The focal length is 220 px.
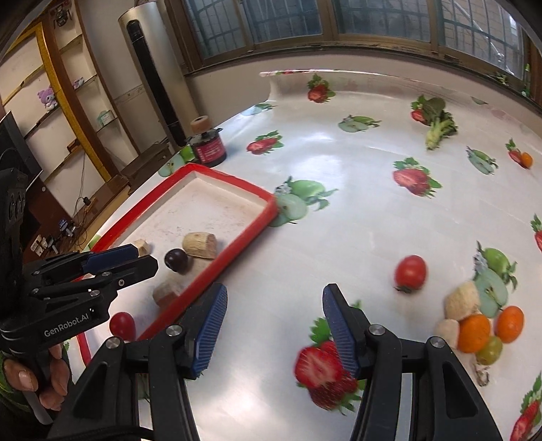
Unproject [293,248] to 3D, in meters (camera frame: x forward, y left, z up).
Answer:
(0.226, -0.024, -0.029)

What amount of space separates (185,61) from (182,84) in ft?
0.928

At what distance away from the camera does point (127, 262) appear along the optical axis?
0.135 m

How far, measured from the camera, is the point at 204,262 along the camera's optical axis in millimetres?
236

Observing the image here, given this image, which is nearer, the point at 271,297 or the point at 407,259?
the point at 407,259

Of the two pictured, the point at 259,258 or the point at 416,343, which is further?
the point at 259,258

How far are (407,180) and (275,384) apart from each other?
0.286m

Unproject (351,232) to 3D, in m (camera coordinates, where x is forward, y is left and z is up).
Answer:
(0.222, -0.085, -0.013)

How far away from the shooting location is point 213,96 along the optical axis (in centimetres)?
174.0

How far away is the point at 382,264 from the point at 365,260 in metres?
0.017

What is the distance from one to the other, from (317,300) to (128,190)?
1826mm

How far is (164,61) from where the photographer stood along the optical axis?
51.11 inches

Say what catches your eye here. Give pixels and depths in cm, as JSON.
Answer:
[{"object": "red tomato", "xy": [410, 273], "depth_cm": 15.1}, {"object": "bare worktop", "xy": [357, 214], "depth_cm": 23.7}, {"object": "red-rimmed tray", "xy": [232, 250], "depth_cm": 21.1}, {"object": "dark plum", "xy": [176, 260], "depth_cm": 22.2}]

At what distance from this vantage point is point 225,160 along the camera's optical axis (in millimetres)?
392

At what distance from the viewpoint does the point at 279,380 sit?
14.1cm

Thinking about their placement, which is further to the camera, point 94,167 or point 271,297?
point 94,167

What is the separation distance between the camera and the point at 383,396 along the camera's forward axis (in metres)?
0.041

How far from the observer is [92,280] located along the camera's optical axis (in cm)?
10.5
